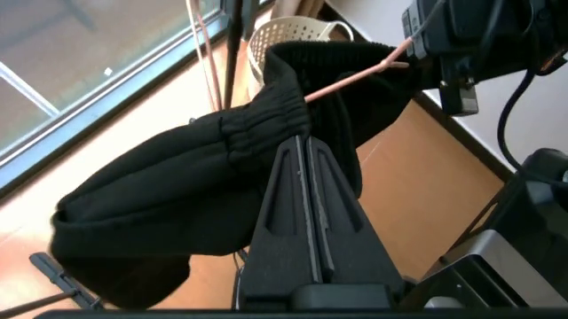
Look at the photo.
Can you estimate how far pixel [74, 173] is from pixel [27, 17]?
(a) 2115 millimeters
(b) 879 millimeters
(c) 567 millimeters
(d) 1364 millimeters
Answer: (c)
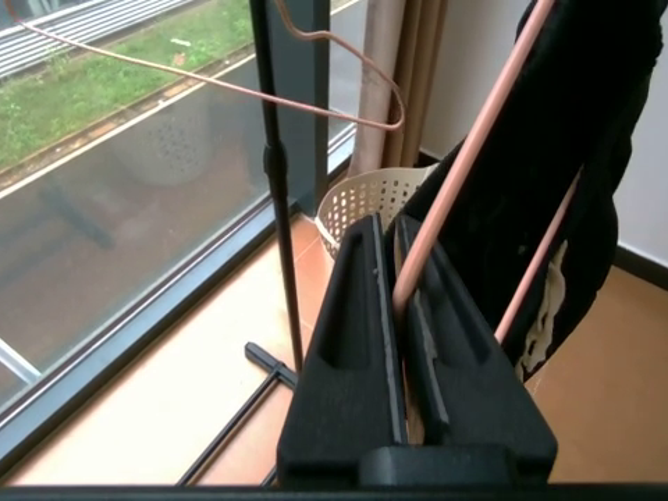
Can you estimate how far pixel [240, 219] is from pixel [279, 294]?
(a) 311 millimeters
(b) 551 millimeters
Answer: (a)
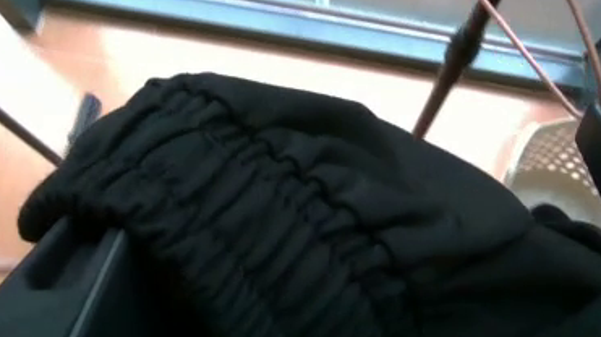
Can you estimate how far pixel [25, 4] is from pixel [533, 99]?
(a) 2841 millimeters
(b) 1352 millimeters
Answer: (b)
